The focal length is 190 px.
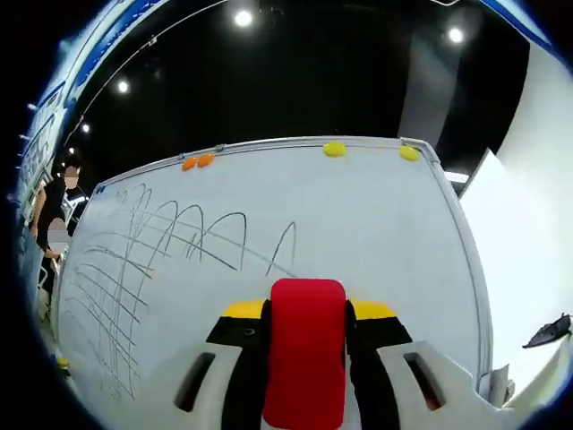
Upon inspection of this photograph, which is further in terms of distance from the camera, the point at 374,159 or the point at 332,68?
the point at 332,68

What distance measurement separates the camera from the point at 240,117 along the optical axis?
46.03 inches

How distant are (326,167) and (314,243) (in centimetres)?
9.7

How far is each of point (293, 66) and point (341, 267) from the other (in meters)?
1.31

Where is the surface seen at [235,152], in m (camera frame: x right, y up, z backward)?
(-0.102, 0.096, -0.256)

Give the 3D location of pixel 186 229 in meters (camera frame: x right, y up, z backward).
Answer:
(-0.129, -0.014, -0.180)

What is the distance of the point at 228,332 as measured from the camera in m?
0.07

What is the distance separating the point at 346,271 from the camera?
0.461 feet

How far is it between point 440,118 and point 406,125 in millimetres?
426

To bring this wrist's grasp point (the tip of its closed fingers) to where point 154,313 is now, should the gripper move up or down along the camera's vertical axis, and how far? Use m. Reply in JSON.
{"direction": "down", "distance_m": 0.038}

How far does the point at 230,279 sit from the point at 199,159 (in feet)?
0.70

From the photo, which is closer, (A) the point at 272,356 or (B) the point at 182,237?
(A) the point at 272,356

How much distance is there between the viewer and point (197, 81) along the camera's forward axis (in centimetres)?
90.4

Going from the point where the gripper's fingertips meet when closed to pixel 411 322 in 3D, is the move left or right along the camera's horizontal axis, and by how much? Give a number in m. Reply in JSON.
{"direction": "right", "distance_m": 0.069}

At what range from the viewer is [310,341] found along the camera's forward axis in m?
0.09

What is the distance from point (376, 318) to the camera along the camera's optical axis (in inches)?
3.14

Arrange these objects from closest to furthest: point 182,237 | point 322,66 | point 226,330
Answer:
1. point 226,330
2. point 182,237
3. point 322,66

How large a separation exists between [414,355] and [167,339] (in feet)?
0.60

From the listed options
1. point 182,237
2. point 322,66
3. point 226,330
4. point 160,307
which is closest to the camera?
point 226,330

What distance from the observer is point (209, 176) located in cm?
23.1

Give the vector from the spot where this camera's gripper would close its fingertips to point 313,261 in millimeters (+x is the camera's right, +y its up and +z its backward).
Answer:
(-3, 20, -21)

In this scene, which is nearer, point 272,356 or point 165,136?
point 272,356

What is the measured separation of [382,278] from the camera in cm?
13.3

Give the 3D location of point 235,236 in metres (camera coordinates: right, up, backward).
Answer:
(-0.064, -0.018, -0.169)

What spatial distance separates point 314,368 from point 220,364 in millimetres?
53

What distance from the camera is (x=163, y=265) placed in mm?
155

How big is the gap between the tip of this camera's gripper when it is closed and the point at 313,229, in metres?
0.06
